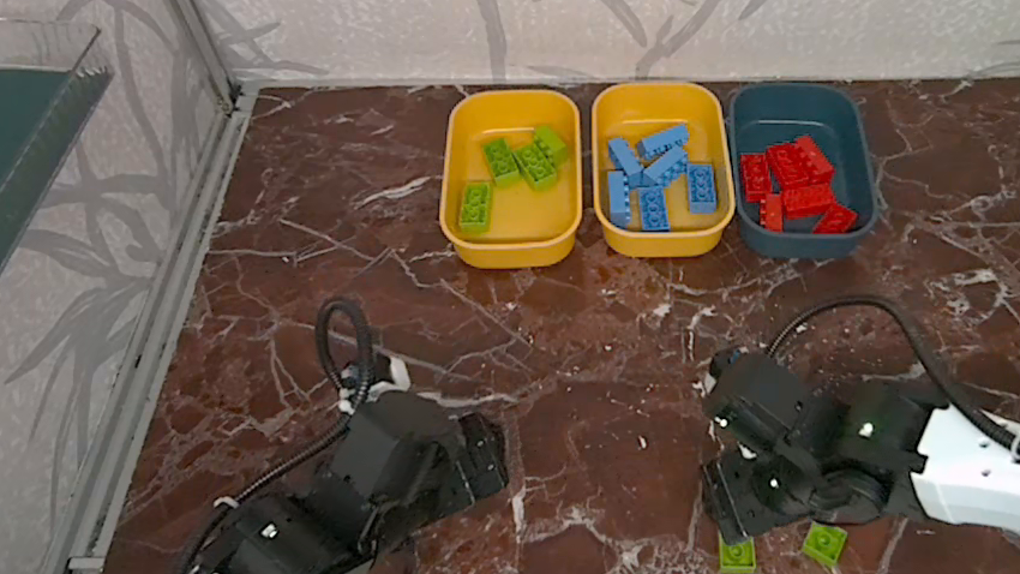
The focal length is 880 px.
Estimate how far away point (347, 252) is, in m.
1.059
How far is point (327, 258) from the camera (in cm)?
105.5
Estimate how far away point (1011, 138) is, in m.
1.174
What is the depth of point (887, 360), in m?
0.973
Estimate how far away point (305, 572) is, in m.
0.543
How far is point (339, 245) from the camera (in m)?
1.067
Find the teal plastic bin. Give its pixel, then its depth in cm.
(845, 139), 113.7 cm
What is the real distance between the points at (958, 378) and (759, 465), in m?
0.354
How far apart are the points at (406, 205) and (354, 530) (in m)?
0.553
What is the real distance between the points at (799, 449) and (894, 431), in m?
0.073
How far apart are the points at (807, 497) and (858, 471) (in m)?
0.097
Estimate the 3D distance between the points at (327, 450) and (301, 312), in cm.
43.1
